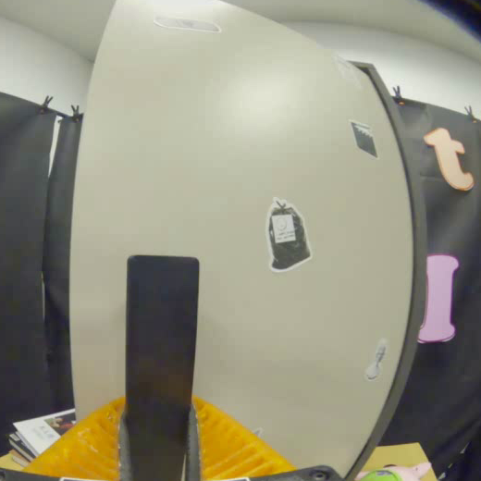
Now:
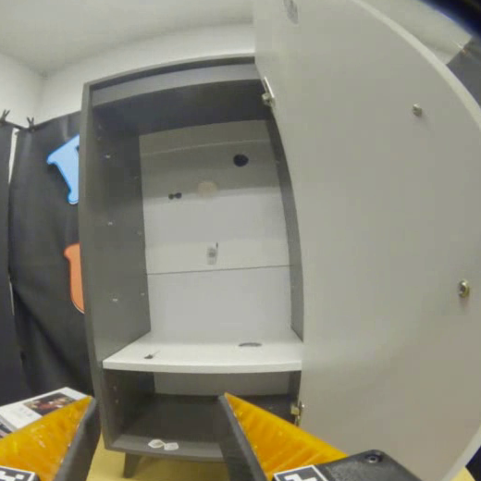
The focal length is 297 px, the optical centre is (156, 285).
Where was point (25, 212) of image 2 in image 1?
[64, 207]
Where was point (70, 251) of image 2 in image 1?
hidden
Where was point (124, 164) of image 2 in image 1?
hidden
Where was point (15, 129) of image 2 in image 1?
[58, 116]
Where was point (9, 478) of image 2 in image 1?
on the gripper
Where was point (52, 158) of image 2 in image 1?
hidden
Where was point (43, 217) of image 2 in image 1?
hidden
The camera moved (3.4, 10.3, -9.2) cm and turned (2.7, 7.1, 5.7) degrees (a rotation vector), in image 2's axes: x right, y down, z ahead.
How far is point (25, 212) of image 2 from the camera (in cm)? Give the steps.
In image 1: (64, 207)
Lens distortion: too large to triangulate
Depth by eye: about 114.6 cm
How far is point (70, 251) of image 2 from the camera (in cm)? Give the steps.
In image 1: hidden, so can't triangulate
Depth by eye: about 109.1 cm
